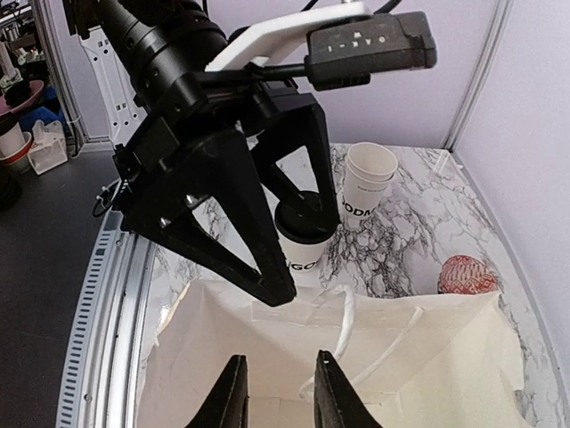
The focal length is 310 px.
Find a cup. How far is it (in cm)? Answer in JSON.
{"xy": [369, 162], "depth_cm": 50.5}
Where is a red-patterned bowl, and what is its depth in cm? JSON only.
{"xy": [464, 275], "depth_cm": 46.4}
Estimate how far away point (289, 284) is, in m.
0.13
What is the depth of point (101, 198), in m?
0.56
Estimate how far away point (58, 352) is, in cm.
35.9
